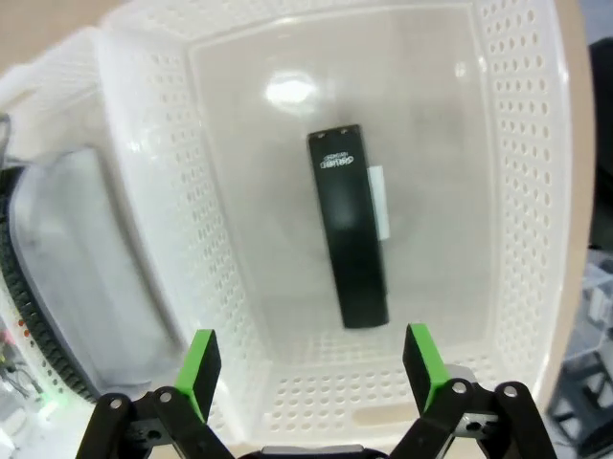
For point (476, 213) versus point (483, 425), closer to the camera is point (483, 425).
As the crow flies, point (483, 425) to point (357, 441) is 0.146m.
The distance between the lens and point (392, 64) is 0.187m.
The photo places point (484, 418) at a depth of 0.087m.
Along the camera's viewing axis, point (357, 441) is 0.206m out.
